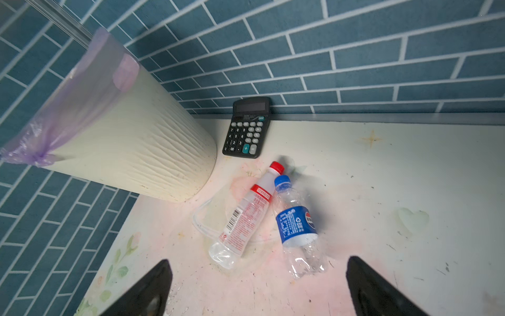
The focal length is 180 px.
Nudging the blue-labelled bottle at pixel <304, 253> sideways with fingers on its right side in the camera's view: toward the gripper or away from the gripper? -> toward the gripper
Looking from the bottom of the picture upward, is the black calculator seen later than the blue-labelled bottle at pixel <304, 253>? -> yes
